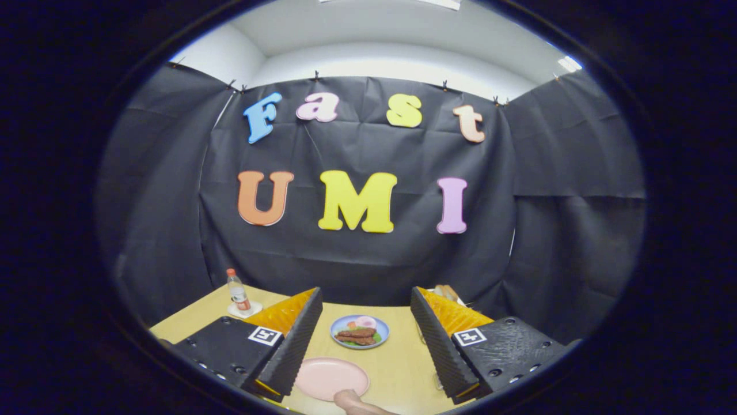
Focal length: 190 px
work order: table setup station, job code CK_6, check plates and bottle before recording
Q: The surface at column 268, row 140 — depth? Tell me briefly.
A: Its depth is about 79.8 cm.
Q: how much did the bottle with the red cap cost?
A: i can't tell what the bottle cost from a photo.
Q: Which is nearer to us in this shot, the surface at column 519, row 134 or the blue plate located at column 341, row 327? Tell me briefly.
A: That's the blue plate located at column 341, row 327.
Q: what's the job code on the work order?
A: the job code is CK_6.
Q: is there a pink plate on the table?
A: yes, there's a pink plate near the front of the table.
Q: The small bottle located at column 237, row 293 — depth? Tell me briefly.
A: It's about 43.7 cm away.
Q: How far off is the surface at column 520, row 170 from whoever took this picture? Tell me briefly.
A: It's 76.9 cm away.
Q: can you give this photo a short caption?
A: a two-jawed gripper reaches over a table with plates and a bottle, in front of a black curtain with colourful letters.
